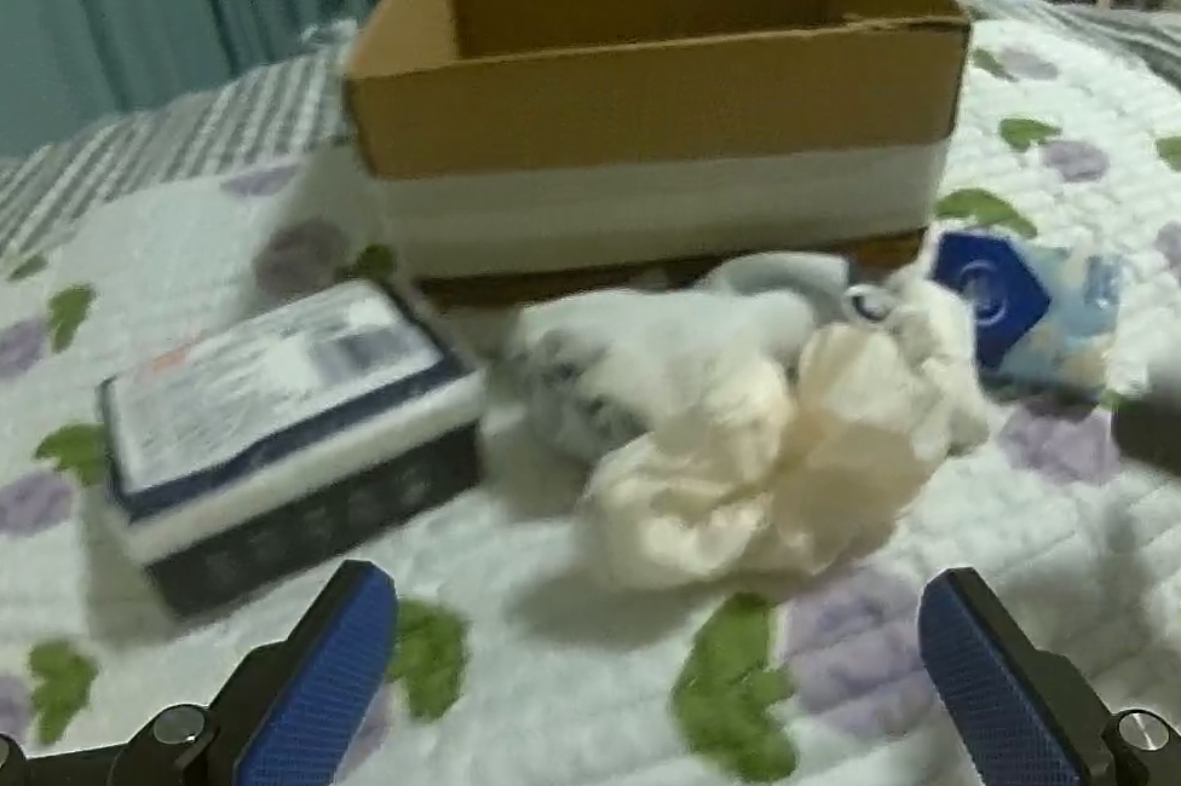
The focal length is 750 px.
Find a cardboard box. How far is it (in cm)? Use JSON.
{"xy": [585, 93], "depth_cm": 22.6}
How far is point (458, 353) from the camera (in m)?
0.222
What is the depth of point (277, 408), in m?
0.195
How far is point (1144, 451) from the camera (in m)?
0.147
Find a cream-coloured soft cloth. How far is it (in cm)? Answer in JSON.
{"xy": [779, 469], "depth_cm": 17.5}
